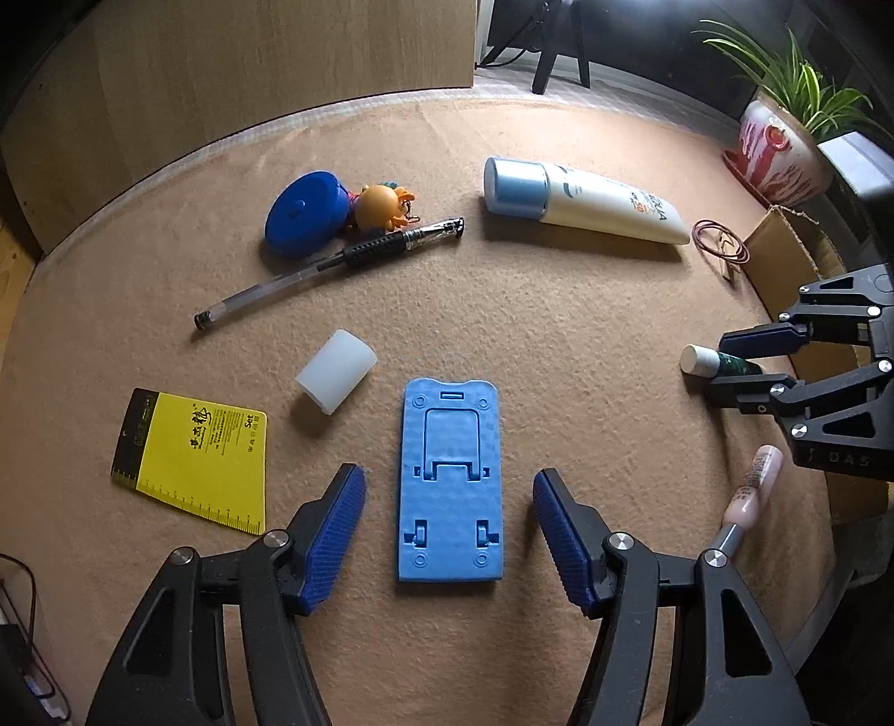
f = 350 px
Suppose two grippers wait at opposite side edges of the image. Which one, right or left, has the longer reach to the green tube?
Left
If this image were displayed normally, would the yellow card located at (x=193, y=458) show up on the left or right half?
Left
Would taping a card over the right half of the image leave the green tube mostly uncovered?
No
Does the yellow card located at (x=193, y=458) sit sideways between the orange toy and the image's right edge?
No
